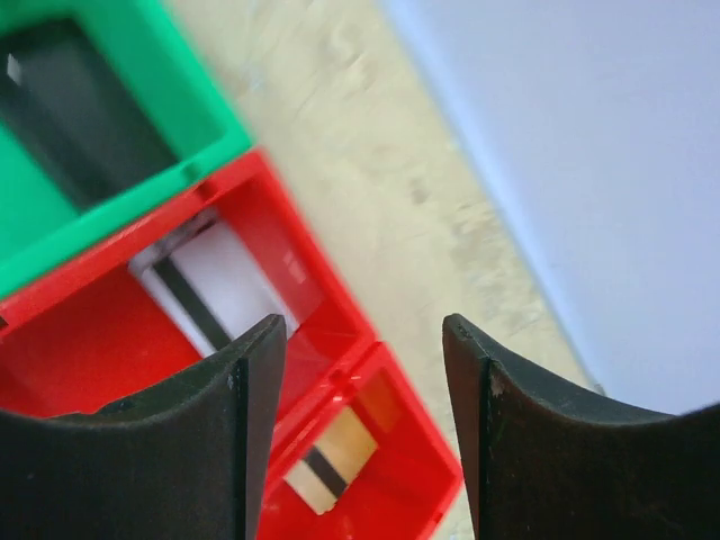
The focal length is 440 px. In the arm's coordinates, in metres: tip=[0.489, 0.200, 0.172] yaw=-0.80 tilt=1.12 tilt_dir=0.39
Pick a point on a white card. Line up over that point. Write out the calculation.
White card: pixel (219, 287)
Going straight down, the gripper lands at: (220, 322)
Error right in the image ≈ -0.001 m
Error up in the image ≈ 0.020 m
Image right, in the arm's axes = (cos(yaw), sin(yaw)) = (cos(-0.80), sin(-0.80)) = (0.697, -0.717)
Image up, in the arm's axes = (-sin(yaw), cos(yaw)) = (0.717, 0.697)
Move = error right × image right + error up × image up = -0.001 × (0.697, -0.717) + 0.020 × (0.717, 0.697) = (0.014, 0.015) m
Target = tip + move = (0.489, 0.200) + (0.014, 0.015) = (0.503, 0.215) m
Length of the move = √(0.014² + 0.015²) = 0.021 m
Lined up before the move (within 0.02 m)? 0.021 ≥ 0.02, so no
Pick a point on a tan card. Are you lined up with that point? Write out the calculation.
Tan card: pixel (334, 453)
Going straight down, the gripper lands at: (220, 322)
Error right in the image ≈ 0.086 m
Error up in the image ≈ -0.093 m
Image right, in the arm's axes = (cos(yaw), sin(yaw)) = (cos(-0.80), sin(-0.80)) = (0.697, -0.717)
Image up, in the arm's axes = (-sin(yaw), cos(yaw)) = (0.717, 0.697)
Move = error right × image right + error up × image up = 0.086 × (0.697, -0.717) + (-0.093) × (0.717, 0.697) = (-0.007, -0.126) m
Target = tip + move = (0.489, 0.200) + (-0.007, -0.126) = (0.482, 0.074) m
Length of the move = √((-0.007)² + (-0.126)²) = 0.126 m
Lined up (within 0.02 m)? 0.126 ≥ 0.02, so no
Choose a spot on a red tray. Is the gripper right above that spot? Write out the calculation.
Red tray: pixel (79, 371)
Going straight down, the gripper lands at: (220, 322)
Error right in the image ≈ -0.070 m
Error up in the image ≈ -0.026 m
Image right, in the arm's axes = (cos(yaw), sin(yaw)) = (cos(-0.80), sin(-0.80)) = (0.697, -0.717)
Image up, in the arm's axes = (-sin(yaw), cos(yaw)) = (0.717, 0.697)
Move = error right × image right + error up × image up = -0.070 × (0.697, -0.717) + (-0.026) × (0.717, 0.697) = (-0.067, 0.032) m
Target = tip + move = (0.489, 0.200) + (-0.067, 0.032) = (0.422, 0.232) m
Length of the move = √((-0.067)² + 0.032²) = 0.074 m
Lined up (within 0.02 m)? 0.074 ≥ 0.02, so no
